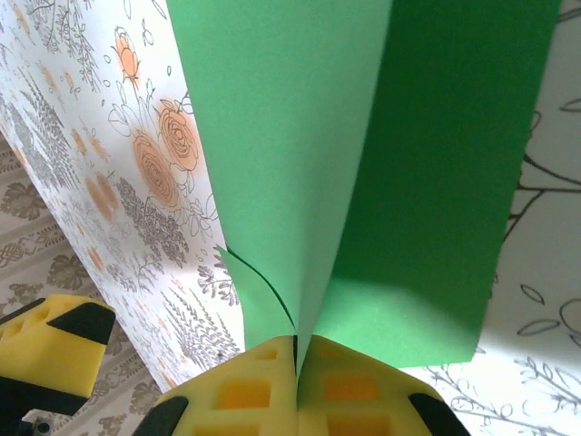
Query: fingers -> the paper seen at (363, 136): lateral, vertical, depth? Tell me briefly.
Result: The move is 1.4 cm to the right, 5.5 cm up and 0.7 cm forward.
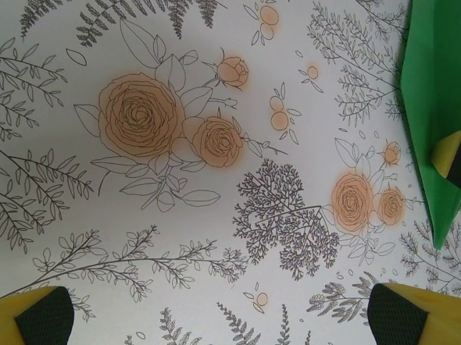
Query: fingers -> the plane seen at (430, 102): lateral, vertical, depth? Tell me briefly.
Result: The move is 16.8 cm to the right, 2.9 cm up and 17.4 cm forward.
